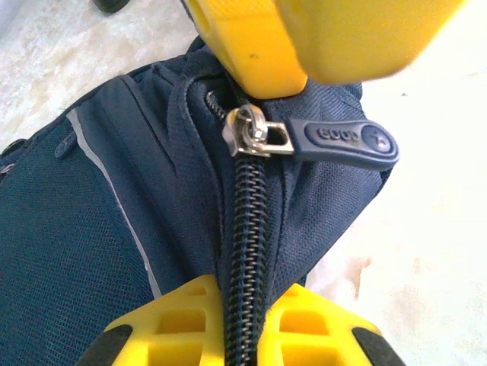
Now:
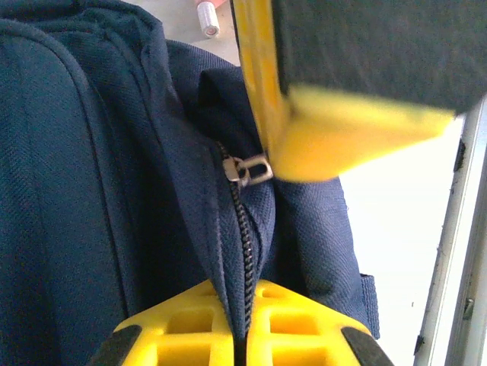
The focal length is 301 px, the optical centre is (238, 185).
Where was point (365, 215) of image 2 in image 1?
[451, 199]
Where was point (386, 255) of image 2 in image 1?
[486, 229]
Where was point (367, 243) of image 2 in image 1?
[461, 223]
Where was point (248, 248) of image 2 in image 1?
moved
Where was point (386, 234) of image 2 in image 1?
[479, 211]
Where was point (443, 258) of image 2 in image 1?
out of view
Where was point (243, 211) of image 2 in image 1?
moved
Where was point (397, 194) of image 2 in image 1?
[477, 173]
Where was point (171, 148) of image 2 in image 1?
moved
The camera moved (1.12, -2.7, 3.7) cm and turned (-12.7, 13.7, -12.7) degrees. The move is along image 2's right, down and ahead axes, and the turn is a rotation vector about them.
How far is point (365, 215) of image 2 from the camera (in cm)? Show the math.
Match in image 1: (451, 199)
Lens distortion: small
Without the rotation = (451, 199) rotated by (12.7, -13.7, 12.7) degrees = (357, 168)
Shift in y = 168 - 215 = -47 px
Pixels from centre = 168 - 185 = -17 px
Depth = (focal length × move down - pixels from centre × move ahead) / shift = (301 × (-2.7) - (-17) × 3.7) / (-47) = (-812.7 - (-62.9)) / (-47) = -749.8 / (-47) = 16.0 cm
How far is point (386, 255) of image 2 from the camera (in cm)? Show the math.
Match in image 1: (486, 229)
Lens distortion: small
Without the rotation = (486, 229) rotated by (12.7, -13.7, 12.7) degrees = (374, 199)
Shift in y = 199 - 255 = -56 px
Pixels from centre = 199 - 185 = 14 px
Depth = (focal length × move down - pixels from centre × move ahead) / shift = (301 × (-2.7) - 14 × 3.7) / (-56) = (-812.7 - 51.8) / (-56) = -864.5 / (-56) = 15.4 cm
